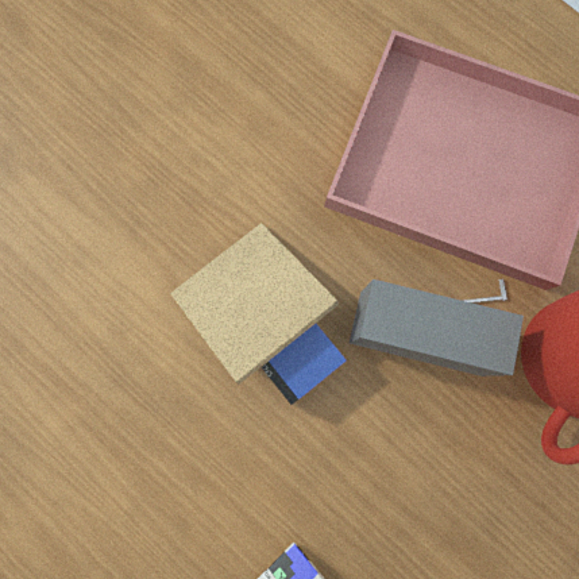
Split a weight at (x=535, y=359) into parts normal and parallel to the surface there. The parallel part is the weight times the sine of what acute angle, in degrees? 86°.
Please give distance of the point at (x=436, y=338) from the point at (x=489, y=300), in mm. 82 mm.
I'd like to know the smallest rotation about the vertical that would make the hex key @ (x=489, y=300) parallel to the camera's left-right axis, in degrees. 6°.
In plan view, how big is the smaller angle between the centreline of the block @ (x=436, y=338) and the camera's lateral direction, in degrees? 14°.
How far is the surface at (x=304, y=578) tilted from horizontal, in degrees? 26°.
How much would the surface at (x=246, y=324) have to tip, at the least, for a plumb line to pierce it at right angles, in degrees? 24°.
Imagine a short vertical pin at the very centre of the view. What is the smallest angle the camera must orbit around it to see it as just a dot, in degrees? 10°.
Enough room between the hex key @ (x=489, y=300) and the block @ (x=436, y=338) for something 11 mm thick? No.
